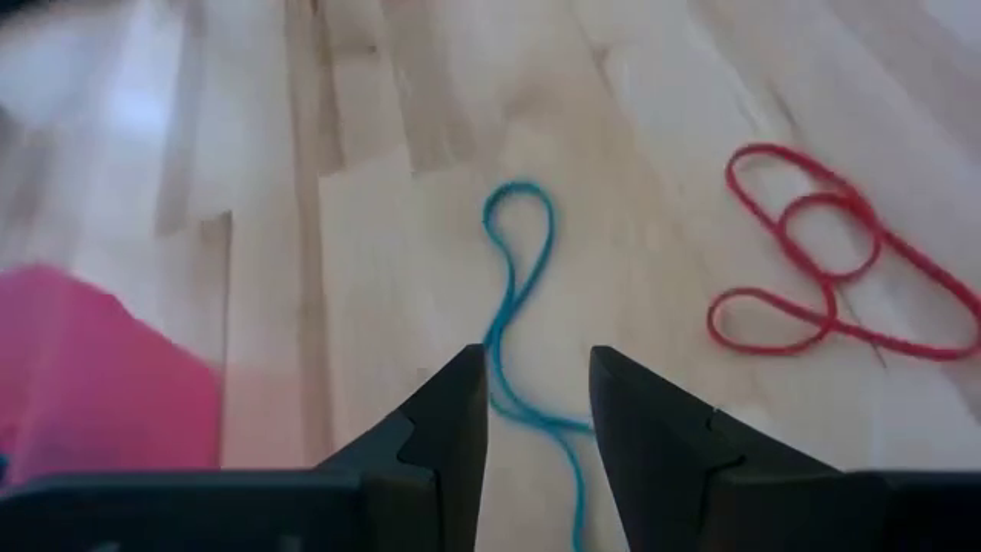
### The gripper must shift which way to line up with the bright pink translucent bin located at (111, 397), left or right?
That's left.

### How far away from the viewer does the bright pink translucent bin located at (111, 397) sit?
It's about 13.7 centimeters away.

